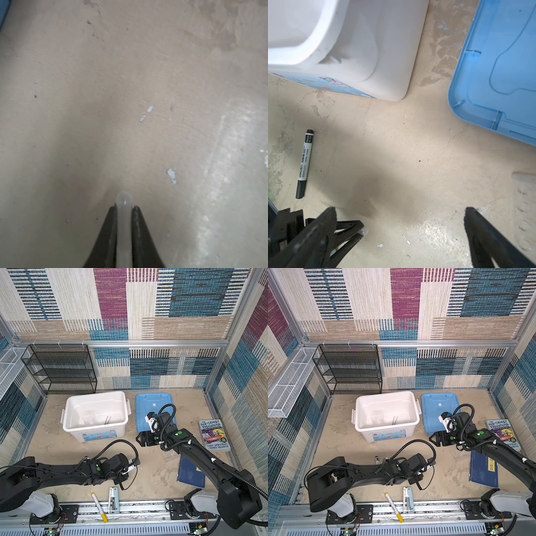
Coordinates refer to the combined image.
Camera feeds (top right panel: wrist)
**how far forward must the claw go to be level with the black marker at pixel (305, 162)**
0.214 m.

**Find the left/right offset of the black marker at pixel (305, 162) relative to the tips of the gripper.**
Left: 0.210 m.

